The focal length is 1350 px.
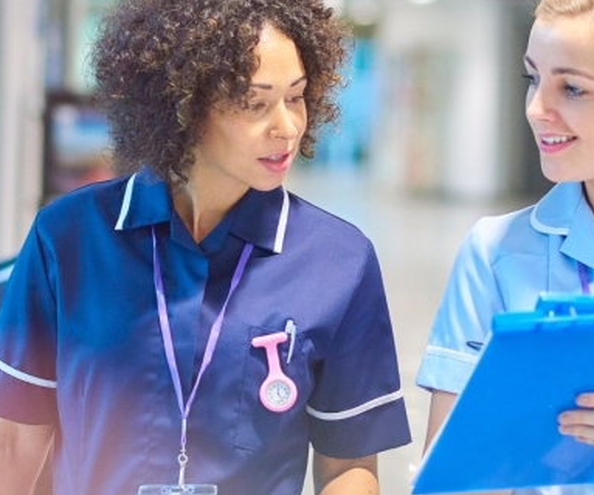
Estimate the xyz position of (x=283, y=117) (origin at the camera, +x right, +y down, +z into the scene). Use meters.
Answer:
(-0.02, -0.17, 1.76)

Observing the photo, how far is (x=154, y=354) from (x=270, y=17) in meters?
0.47

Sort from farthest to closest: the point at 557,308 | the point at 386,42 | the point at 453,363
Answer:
the point at 386,42, the point at 453,363, the point at 557,308

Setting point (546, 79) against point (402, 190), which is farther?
point (402, 190)

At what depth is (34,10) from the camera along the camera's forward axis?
20.4ft

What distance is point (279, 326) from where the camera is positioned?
1.75 metres

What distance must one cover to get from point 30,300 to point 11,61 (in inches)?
163

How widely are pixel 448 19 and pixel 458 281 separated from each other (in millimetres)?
23834

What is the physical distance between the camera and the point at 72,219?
1803 mm

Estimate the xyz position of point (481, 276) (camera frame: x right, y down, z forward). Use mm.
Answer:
(254, 41, 1858)

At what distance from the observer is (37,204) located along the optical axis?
6.21 metres

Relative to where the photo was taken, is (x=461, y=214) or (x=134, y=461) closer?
(x=134, y=461)

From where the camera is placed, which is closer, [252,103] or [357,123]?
[252,103]

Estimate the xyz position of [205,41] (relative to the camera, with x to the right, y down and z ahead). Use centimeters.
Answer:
(-12, -27, 175)

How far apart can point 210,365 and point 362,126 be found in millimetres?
37792

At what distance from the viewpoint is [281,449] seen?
176 centimetres

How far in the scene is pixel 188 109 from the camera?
1.78 metres

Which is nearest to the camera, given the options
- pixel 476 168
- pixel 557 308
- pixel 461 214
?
pixel 557 308

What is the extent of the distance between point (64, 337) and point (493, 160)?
22091 mm

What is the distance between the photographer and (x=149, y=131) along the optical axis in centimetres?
183

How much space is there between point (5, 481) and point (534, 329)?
83 centimetres

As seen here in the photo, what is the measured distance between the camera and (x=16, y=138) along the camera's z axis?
19.6 ft

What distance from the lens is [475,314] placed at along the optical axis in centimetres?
185
